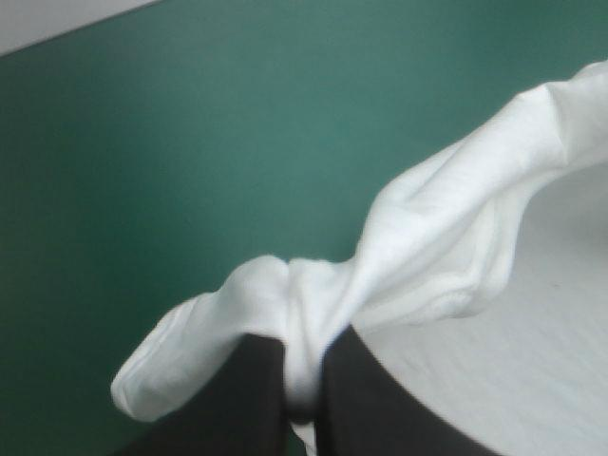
Query: i need the depth for the spot at (18,182)
Measure in cm.
Result: 31.9
Query: Find the distance between the spot at (285,367) and the spot at (157,199). Measure in cm.
Result: 24.9
Query: Give me the depth of the spot at (157,199). Measure in cm.
Result: 31.5
